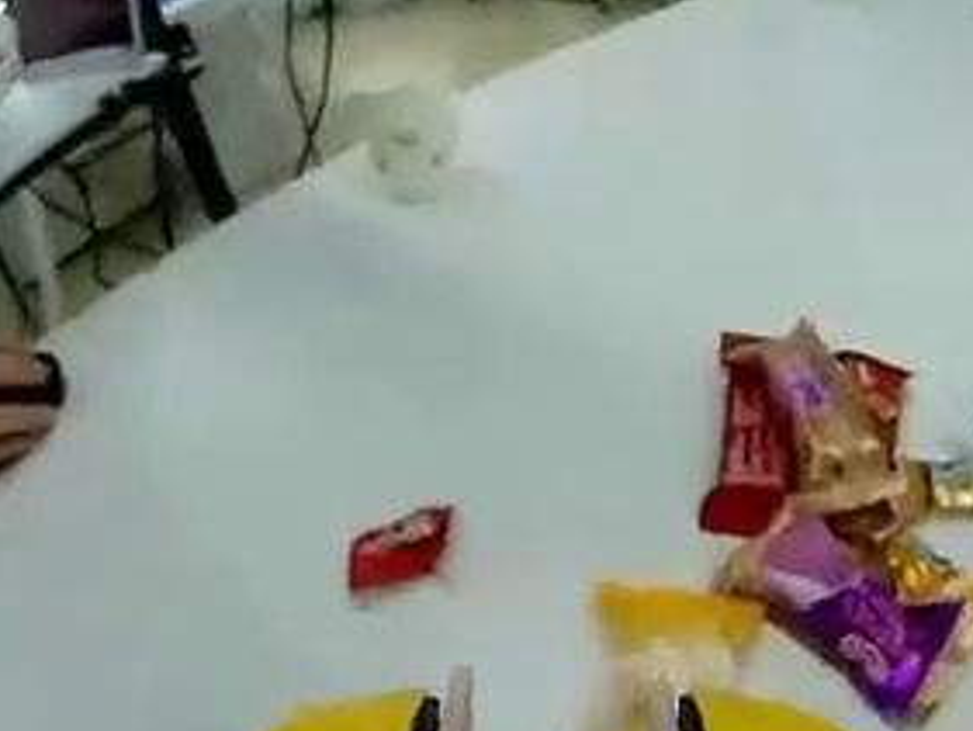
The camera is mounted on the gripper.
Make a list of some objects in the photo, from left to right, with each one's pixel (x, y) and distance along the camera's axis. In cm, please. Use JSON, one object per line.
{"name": "red candy packet", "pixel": [410, 549], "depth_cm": 24.4}
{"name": "red candy packet", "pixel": [756, 472], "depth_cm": 24.8}
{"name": "purple candy packet", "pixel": [801, 562], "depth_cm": 21.0}
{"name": "brown snack packet", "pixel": [843, 462], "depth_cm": 22.9}
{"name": "purple candy packet", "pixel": [898, 656], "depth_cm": 18.6}

